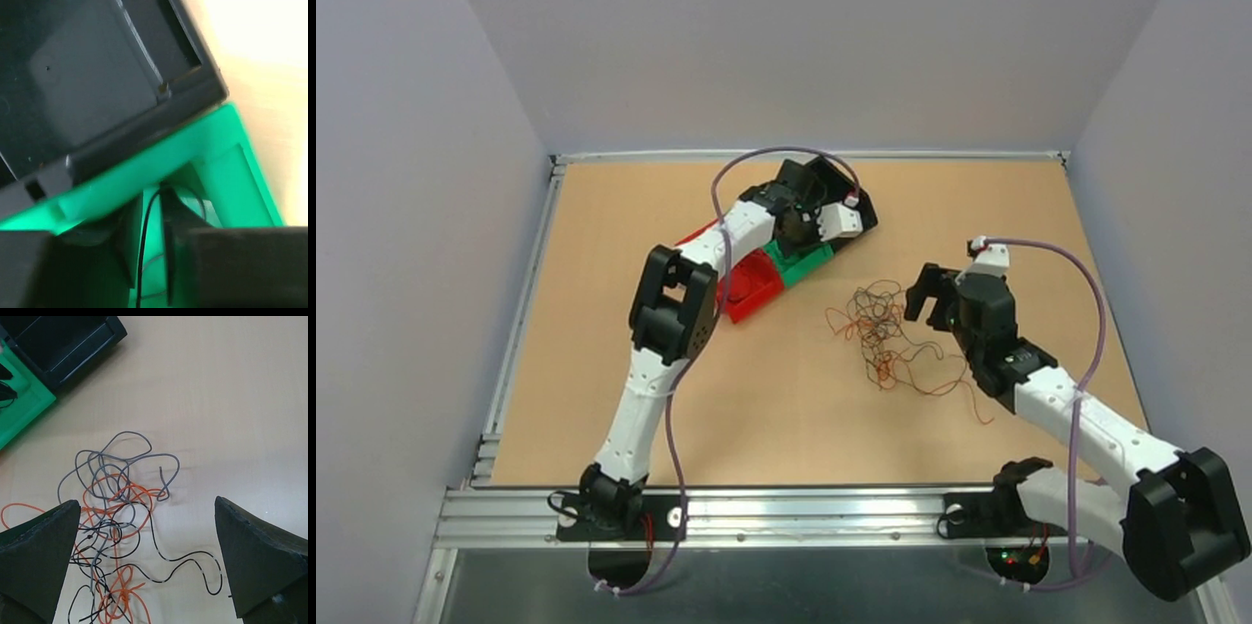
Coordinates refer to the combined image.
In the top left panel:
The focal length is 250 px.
Could you estimate how far the black bin at 82,71 is from the camera?
1. 9.7 inches 2. 17.0 inches 3. 5.6 inches 4. 29.6 inches
=> 3
Along the viewing direction, how far away is point 46,98?
1. 43.8 inches 2. 11.8 inches 3. 6.1 inches 4. 22.7 inches
=> 3
Work out how far the green bin at 235,161 is from the camera's viewpoint.
1. 6.3 inches 2. 3.7 inches
=> 2
How far does point 35,33 lie from the point of view of this shot?
1. 0.7 inches 2. 2.7 inches 3. 5.6 inches 4. 1.3 inches
=> 3
In this picture, how far from the camera is point 27,72?
1. 6.0 inches 2. 1.4 inches 3. 2.9 inches
=> 1
